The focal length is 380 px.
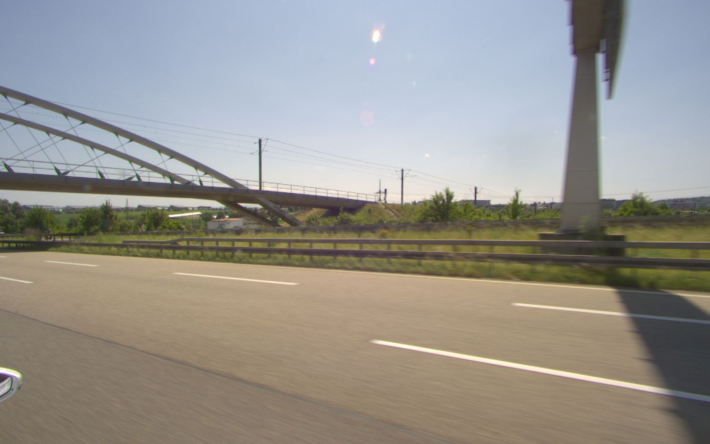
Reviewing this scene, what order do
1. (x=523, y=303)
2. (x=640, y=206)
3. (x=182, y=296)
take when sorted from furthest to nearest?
(x=640, y=206) > (x=182, y=296) > (x=523, y=303)

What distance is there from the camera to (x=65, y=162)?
33.6 m

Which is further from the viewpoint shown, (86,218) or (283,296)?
(86,218)

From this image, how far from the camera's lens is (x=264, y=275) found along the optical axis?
13.2 meters

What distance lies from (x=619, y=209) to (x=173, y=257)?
35348 millimetres

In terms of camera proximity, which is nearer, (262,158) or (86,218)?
(262,158)

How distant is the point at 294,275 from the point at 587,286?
9.08 metres

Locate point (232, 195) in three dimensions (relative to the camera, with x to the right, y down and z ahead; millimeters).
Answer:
(-16024, -3226, 49065)

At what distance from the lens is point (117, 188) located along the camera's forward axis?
38.4 meters

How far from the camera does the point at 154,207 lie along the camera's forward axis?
60143 millimetres

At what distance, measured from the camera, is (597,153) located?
42.3 feet

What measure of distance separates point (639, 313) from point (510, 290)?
3114 mm

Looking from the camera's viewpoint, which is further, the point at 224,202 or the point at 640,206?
the point at 224,202

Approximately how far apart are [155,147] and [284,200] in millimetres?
17090

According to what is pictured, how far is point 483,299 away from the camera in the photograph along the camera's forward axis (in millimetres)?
8484

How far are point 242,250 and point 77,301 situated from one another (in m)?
11.0

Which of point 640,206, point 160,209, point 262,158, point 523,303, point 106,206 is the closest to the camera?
point 523,303

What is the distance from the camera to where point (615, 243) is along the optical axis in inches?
431

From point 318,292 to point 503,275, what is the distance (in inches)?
247

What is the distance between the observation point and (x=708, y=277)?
1031cm

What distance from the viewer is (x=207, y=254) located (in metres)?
20.8

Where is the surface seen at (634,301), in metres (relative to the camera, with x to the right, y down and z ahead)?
(6.18, 1.70, 8.29)

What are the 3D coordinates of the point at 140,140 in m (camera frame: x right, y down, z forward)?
(-21.96, -7.98, 38.46)
